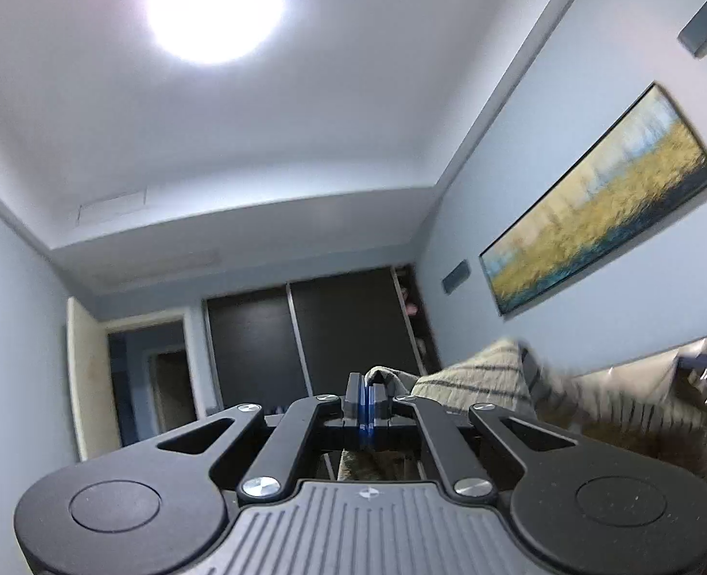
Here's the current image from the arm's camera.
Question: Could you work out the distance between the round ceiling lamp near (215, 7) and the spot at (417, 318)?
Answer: 232cm.

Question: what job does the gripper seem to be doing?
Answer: It seems to be handling a piece of cloth.

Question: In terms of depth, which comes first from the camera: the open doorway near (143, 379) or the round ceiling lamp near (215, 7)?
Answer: The round ceiling lamp.

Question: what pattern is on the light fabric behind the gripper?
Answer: dark stripes

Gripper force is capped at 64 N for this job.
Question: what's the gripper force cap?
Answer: 64 N

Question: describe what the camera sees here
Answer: A black and grey gripper is in front of a bunched striped cloth in a room with pale blue walls, a framed painting, dark sliding panels and a bright ceiling light.

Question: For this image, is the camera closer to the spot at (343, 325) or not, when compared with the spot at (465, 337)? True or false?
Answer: False.

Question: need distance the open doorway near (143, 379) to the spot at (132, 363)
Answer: 16cm.

